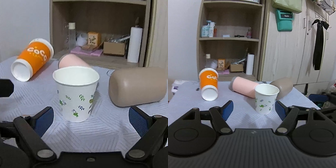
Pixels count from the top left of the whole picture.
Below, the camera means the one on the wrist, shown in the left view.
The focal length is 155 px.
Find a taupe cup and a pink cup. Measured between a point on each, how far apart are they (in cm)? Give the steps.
Taupe cup: at (138, 86), depth ≈ 26.7 cm
Pink cup: at (72, 61), depth ≈ 35.2 cm
Gap across the image ≈ 13.7 cm
Depth gap = 35.2 − 26.7 = 8.5 cm
Distance = √(gap across the image² + depth gap²) = √(13.7² + 8.5²) = 16.1 cm
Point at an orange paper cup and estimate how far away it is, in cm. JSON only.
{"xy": [33, 59], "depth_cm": 37.1}
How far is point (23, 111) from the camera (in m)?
0.264
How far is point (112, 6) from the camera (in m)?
0.868
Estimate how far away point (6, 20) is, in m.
1.201
